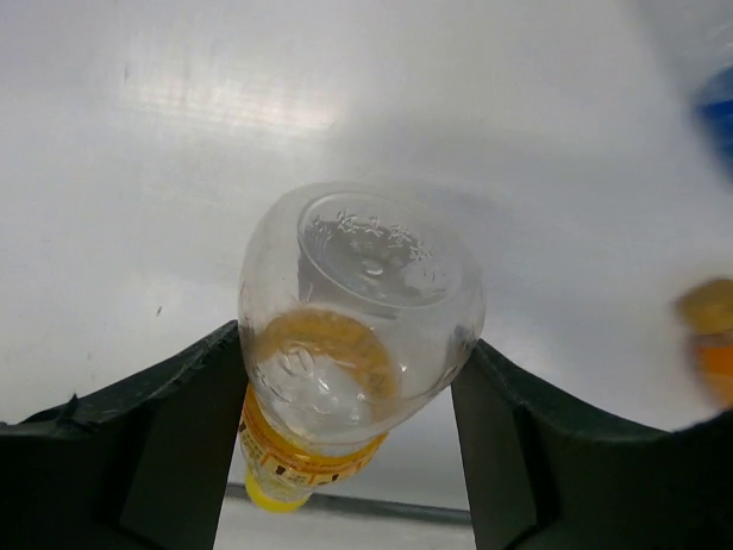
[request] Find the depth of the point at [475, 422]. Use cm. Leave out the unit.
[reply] 11.2
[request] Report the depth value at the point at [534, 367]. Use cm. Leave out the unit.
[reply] 32.2
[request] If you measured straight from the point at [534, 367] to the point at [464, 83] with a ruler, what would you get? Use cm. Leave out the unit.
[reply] 19.2
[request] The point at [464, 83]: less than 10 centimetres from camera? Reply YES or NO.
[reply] NO.
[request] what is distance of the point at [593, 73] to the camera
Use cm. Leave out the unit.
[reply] 26.9
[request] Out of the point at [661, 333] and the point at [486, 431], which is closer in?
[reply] point at [486, 431]
